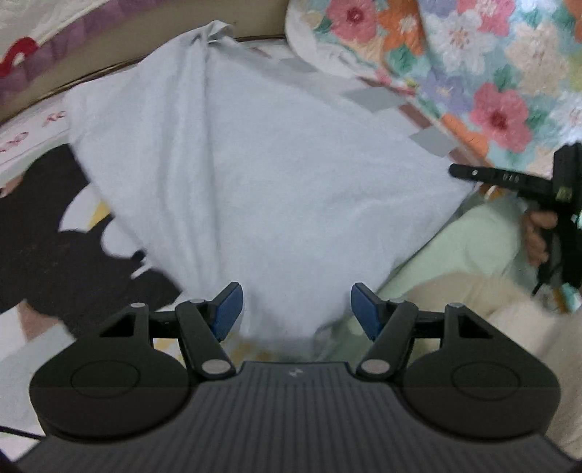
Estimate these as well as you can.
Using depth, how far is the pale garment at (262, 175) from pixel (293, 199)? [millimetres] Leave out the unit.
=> 42
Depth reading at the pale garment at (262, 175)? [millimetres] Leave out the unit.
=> 278
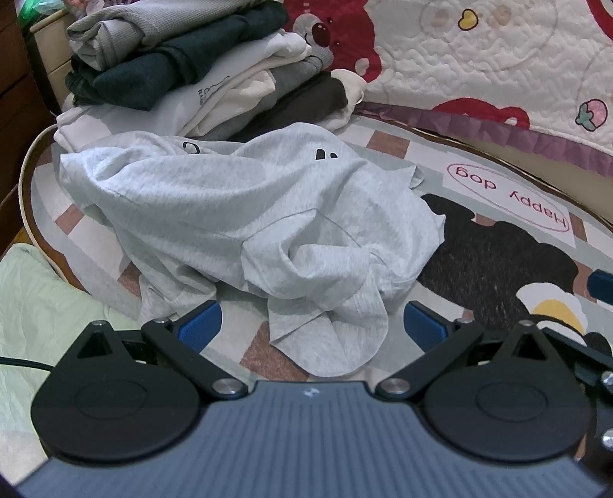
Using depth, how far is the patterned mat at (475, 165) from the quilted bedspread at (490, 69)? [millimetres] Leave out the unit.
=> 186
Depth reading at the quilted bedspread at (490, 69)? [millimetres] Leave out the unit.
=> 357
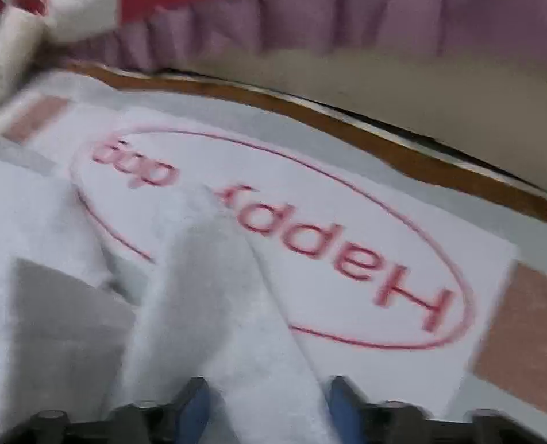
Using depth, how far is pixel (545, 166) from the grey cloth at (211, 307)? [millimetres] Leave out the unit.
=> 186
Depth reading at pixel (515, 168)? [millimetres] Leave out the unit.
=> 213
